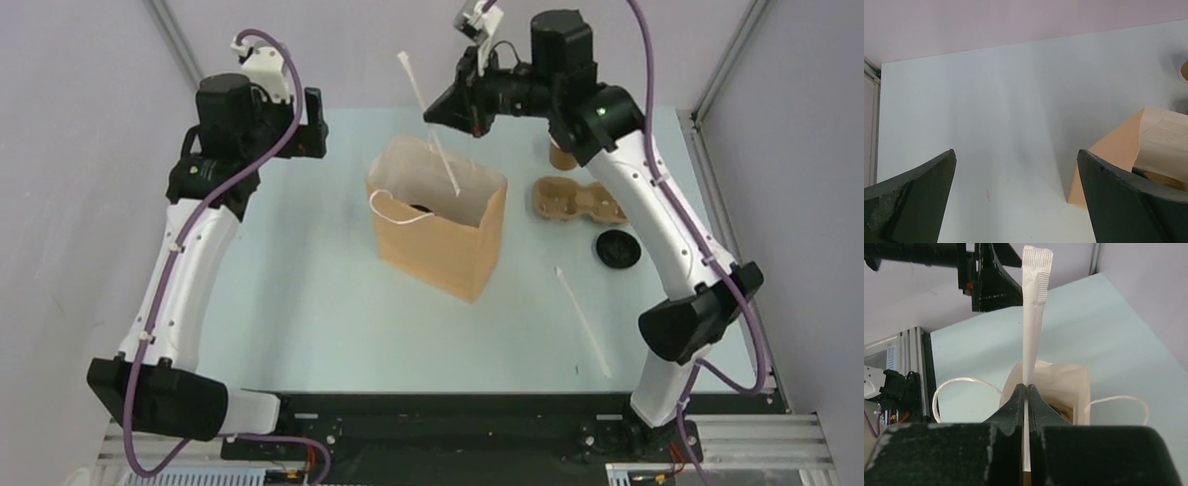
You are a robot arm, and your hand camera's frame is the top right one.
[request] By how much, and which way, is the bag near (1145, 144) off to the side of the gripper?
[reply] Right by 191 mm
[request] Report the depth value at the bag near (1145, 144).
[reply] 306 mm
